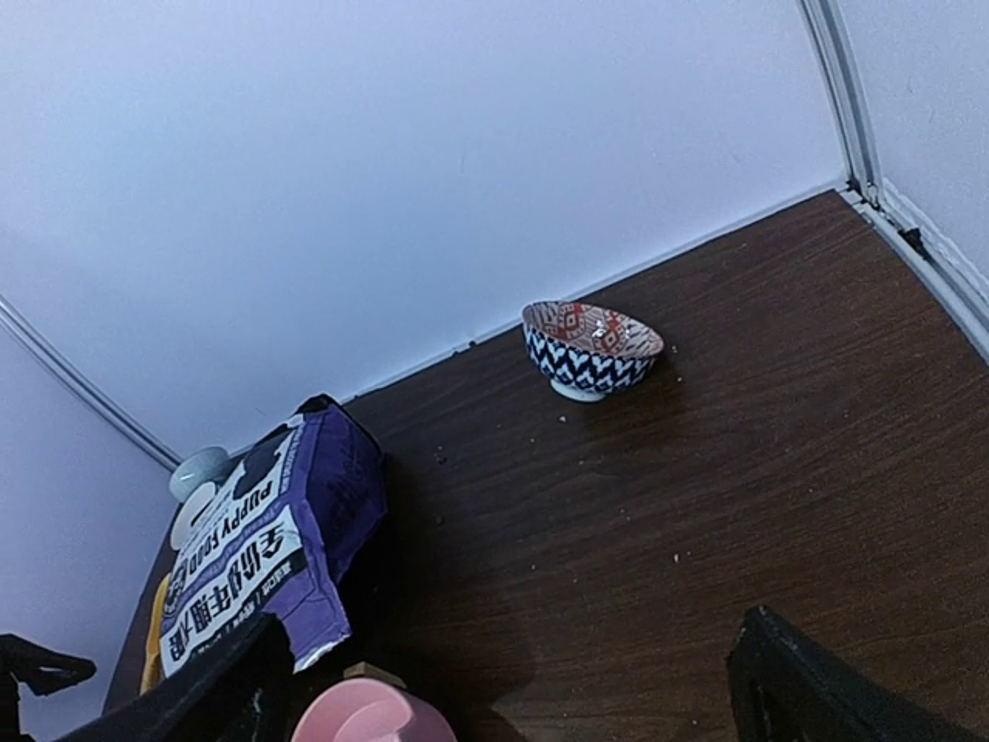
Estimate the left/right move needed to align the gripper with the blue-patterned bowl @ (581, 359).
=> I'd say 54 mm right.
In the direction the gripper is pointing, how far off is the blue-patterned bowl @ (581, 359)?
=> About 280 mm along the axis.
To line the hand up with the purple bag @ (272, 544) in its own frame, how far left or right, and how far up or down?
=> Shift 168 mm left and 166 mm down.
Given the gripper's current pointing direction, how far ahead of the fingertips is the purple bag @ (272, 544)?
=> Roughly 196 mm.
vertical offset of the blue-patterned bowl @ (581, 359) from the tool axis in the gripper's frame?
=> Move 56 mm down.
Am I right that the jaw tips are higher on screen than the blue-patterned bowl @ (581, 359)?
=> No.
